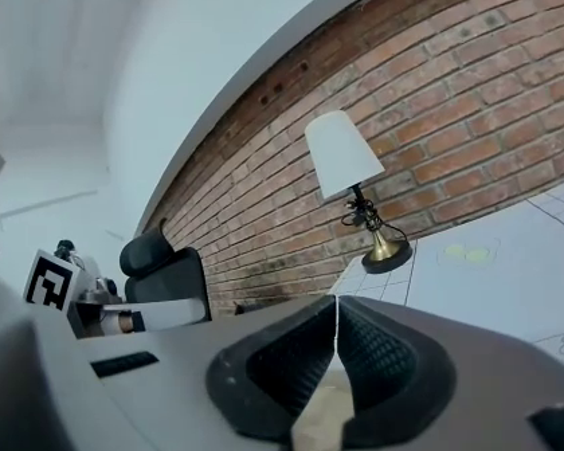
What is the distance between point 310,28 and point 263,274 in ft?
3.203

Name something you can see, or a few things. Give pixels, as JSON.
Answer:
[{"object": "dish", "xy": [320, 426]}]

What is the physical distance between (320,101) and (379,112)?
0.191 meters

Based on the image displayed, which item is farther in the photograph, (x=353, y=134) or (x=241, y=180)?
(x=241, y=180)

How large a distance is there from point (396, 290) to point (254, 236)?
2.275 ft

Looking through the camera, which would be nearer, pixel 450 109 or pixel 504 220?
pixel 504 220

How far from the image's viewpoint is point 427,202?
17.32 inches

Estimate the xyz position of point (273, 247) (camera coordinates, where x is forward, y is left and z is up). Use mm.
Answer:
(875, 38, -93)

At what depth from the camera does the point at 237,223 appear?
988 millimetres

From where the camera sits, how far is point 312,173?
0.643m

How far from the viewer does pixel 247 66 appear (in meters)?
0.532

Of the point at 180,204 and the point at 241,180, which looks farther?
the point at 180,204

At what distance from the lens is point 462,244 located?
0.310 metres

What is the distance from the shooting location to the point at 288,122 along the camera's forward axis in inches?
25.25

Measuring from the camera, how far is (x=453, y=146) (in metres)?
0.355

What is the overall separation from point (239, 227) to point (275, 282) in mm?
304

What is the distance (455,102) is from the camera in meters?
0.314

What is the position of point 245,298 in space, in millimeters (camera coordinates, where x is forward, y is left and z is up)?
(1180, 219, -418)
